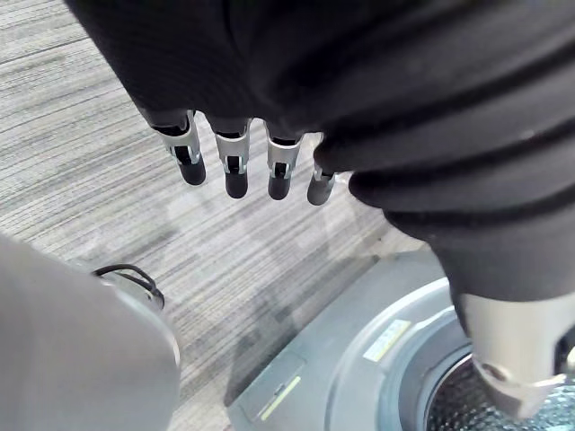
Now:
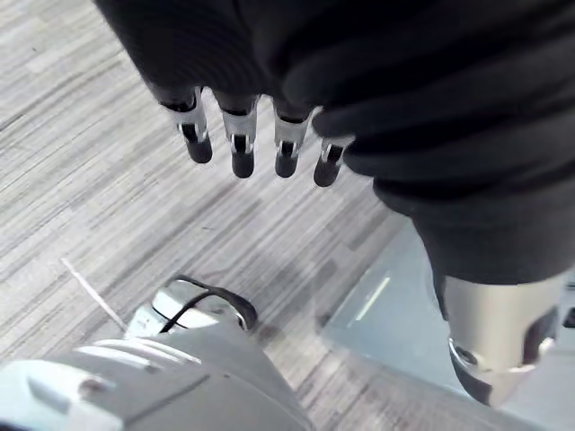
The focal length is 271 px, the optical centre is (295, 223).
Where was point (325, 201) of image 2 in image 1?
[266, 267]
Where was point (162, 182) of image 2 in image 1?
[85, 217]
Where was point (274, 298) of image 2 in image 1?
[188, 364]
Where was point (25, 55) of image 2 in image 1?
out of view
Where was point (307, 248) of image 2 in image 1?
[236, 314]
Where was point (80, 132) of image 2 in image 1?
out of view
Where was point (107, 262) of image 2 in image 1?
out of view
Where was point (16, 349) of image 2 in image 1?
out of view
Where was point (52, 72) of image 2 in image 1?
out of view
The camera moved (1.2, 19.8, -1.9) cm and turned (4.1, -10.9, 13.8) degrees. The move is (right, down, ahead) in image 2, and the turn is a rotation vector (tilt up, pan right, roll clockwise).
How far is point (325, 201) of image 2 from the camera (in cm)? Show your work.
Match in image 1: (266, 267)
Lens distortion: small
With the camera's turn undone = (266, 267) rotated by (-4.1, 10.9, -13.8) degrees = (331, 287)
Parallax in y = 287 − 201 = 86 px
Pixels from centre = 287 − 223 = 64 px
Depth = (focal length × move down − pixels from centre × move ahead) ÷ parallax = (271 × 19.8 − 64 × (-1.9)) ÷ 86 = (5365.8 − (-121.6)) ÷ 86 = 5487.4 ÷ 86 = 63.8 cm
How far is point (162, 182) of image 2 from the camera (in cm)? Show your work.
Match in image 1: (85, 217)
Lens distortion: small
With the camera's turn undone = (85, 217) rotated by (-4.1, 10.9, -13.8) degrees = (162, 275)
Parallax in y = 275 − 182 = 93 px
Pixels from centre = 275 − 223 = 52 px
Depth = (focal length × move down − pixels from centre × move ahead) ÷ parallax = (271 × 19.8 − 52 × (-1.9)) ÷ 93 = (5365.8 − (-98.8)) ÷ 93 = 5464.6 ÷ 93 = 58.8 cm
